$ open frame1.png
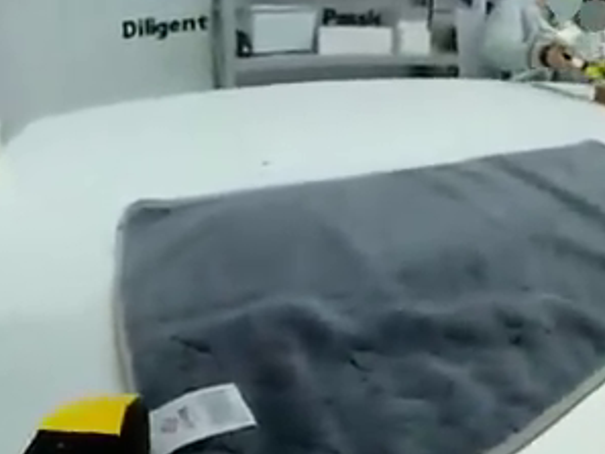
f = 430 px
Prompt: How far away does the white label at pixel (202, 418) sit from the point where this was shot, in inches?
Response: The white label at pixel (202, 418) lies at roughly 7.7 inches from the camera.

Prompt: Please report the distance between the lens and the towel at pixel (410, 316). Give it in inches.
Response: Relative to the camera, the towel at pixel (410, 316) sits at a depth of 10.2 inches.

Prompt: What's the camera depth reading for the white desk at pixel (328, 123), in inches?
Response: From where the picture was taken, the white desk at pixel (328, 123) is about 28.1 inches away.

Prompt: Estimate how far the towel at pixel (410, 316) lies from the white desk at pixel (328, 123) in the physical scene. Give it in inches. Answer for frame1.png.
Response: The vector from the white desk at pixel (328, 123) to the towel at pixel (410, 316) has a length of 20.1 inches.

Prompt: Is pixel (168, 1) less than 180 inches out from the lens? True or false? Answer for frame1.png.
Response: True.

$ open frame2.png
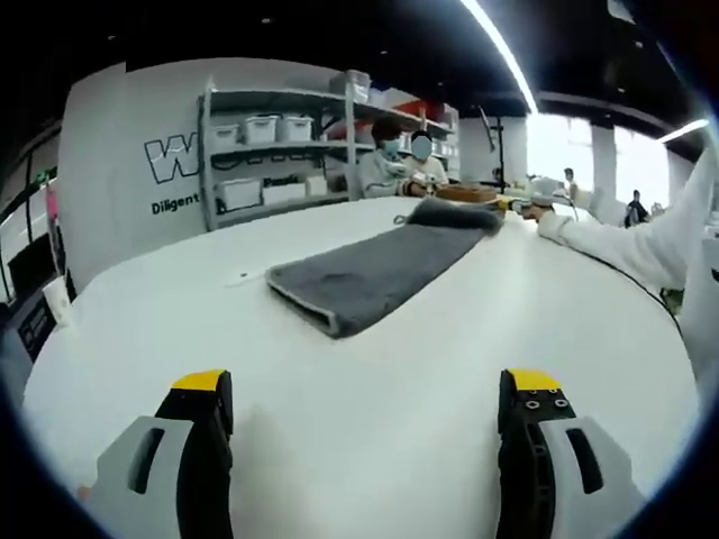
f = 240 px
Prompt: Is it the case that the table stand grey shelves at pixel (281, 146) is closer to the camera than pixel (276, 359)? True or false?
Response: False.

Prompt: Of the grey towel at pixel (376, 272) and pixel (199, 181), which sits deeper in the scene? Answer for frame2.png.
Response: When the grey towel at pixel (376, 272) and pixel (199, 181) are compared by camera distance, the farther is pixel (199, 181).

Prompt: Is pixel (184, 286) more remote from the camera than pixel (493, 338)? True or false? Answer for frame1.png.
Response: True.

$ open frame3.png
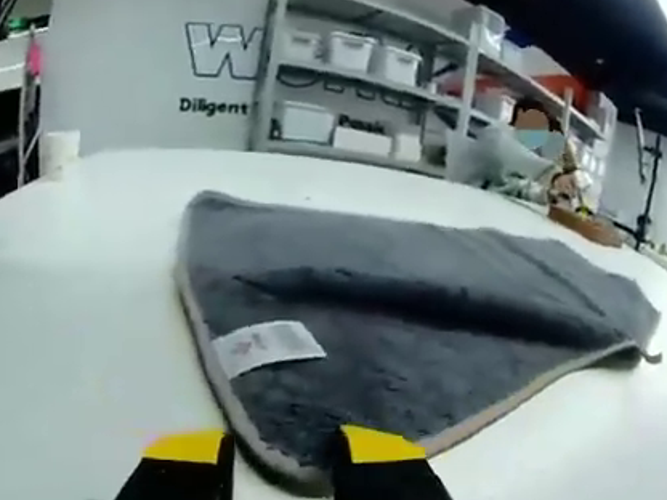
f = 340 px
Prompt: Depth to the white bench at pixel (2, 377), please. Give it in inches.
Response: The z-distance from the camera to the white bench at pixel (2, 377) is 3.7 inches.

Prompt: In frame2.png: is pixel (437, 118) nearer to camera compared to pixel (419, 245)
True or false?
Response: False.

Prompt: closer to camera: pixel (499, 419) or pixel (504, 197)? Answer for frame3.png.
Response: Out of pixel (499, 419) and pixel (504, 197), closest to the camera is pixel (499, 419).

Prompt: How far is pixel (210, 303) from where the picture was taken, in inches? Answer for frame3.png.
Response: The estimated depth of pixel (210, 303) from the camera is 7.4 inches.

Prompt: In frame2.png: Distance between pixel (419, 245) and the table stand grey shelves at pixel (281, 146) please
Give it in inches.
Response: A straight line from pixel (419, 245) to the table stand grey shelves at pixel (281, 146) would be 77.1 inches long.

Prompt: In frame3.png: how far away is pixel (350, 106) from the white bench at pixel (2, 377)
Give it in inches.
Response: The real-world distance between the white bench at pixel (2, 377) and pixel (350, 106) is approximately 117.1 inches.

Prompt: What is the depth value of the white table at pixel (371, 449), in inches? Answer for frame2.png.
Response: The photo places the white table at pixel (371, 449) at a depth of 3.8 inches.

